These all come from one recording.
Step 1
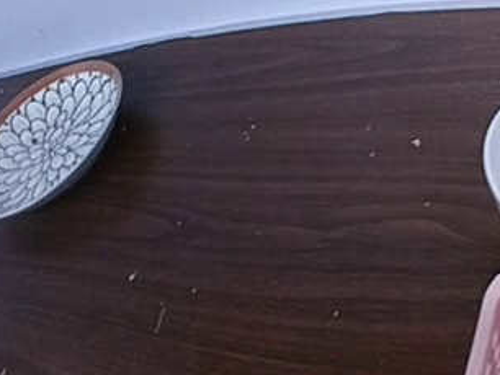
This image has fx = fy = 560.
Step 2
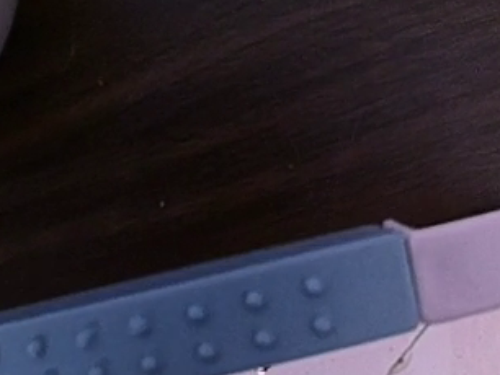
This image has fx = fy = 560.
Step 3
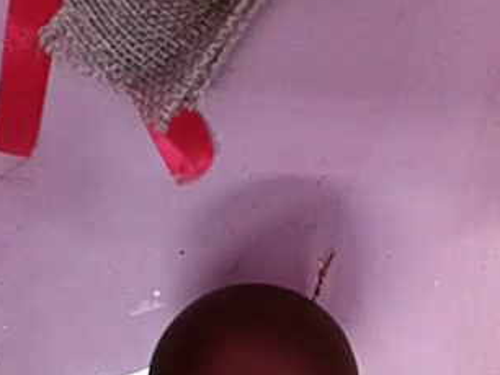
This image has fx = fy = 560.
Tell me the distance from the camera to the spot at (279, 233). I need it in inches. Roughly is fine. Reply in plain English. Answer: Looks like 5 in.
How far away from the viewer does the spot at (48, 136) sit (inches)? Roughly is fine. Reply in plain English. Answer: That's 5 in.
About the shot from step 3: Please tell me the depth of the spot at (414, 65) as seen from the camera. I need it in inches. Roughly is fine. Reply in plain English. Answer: I'd estimate 5 in.
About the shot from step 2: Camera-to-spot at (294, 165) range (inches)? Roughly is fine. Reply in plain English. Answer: The camera is 6 in from the spot at (294, 165).
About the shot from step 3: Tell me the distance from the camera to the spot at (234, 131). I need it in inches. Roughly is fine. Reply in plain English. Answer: Approximately 5 in.
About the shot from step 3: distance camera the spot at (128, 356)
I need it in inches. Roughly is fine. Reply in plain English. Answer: About 6 in.
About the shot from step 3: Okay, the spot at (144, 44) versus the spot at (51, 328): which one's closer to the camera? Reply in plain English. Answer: I'd say the spot at (144, 44).
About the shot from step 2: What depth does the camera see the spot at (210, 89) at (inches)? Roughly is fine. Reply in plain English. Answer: I'd estimate 6 in.
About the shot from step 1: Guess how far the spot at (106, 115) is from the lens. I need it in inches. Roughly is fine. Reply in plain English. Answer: About 21 in.
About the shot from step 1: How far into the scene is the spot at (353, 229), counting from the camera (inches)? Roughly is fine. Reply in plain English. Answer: Roughly 14 in.
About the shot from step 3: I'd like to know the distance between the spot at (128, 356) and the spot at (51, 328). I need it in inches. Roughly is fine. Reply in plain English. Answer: That's roughly 1 in.
